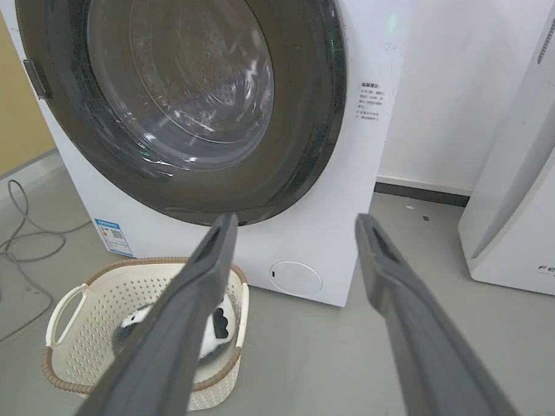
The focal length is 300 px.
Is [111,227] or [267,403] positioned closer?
[267,403]

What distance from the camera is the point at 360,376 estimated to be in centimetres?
55.6

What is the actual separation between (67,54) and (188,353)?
1.820 ft

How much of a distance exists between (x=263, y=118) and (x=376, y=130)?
0.567ft

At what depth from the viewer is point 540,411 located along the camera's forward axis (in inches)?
19.32

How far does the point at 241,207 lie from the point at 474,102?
2.333ft

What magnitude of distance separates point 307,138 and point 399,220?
0.64 metres

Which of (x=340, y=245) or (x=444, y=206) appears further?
(x=444, y=206)

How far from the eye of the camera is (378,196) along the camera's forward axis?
1.01 m

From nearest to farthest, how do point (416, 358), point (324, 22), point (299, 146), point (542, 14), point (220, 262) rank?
point (416, 358) < point (220, 262) < point (324, 22) < point (299, 146) < point (542, 14)

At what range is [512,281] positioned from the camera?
26.58 inches

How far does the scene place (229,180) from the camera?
0.49m

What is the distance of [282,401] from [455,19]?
3.014ft

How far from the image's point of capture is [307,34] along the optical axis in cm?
32.2

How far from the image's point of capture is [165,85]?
1.631 feet

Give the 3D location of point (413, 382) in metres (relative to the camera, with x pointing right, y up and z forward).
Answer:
(0.029, -0.038, 0.062)

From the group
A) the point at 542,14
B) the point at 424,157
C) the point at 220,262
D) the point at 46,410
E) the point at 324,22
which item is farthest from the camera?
the point at 424,157

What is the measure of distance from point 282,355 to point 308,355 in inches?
2.00

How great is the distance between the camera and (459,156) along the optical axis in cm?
86.1

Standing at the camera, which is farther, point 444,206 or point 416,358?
point 444,206

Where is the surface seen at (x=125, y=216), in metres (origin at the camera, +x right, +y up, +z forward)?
(-0.330, -0.018, 0.662)

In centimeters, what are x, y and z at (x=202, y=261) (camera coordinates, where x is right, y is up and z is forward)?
(-2.2, -1.6, 9.1)

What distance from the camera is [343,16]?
32.5 centimetres
